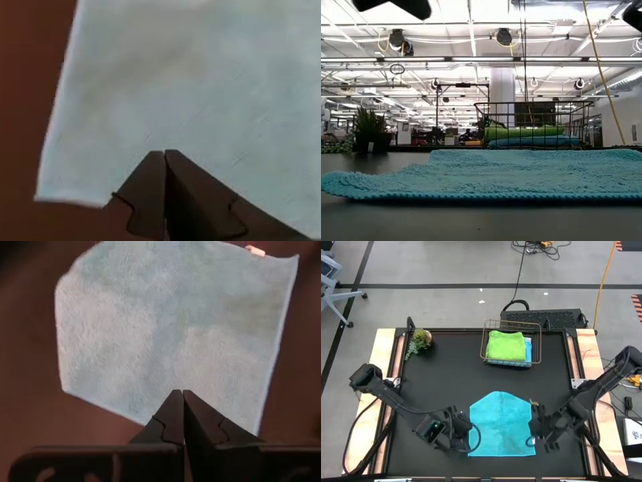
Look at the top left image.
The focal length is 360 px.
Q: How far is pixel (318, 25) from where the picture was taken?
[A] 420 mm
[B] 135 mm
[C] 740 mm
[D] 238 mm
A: D
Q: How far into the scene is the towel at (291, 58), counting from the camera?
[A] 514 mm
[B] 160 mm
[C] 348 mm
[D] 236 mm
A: D
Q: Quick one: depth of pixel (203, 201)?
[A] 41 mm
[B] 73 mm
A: B
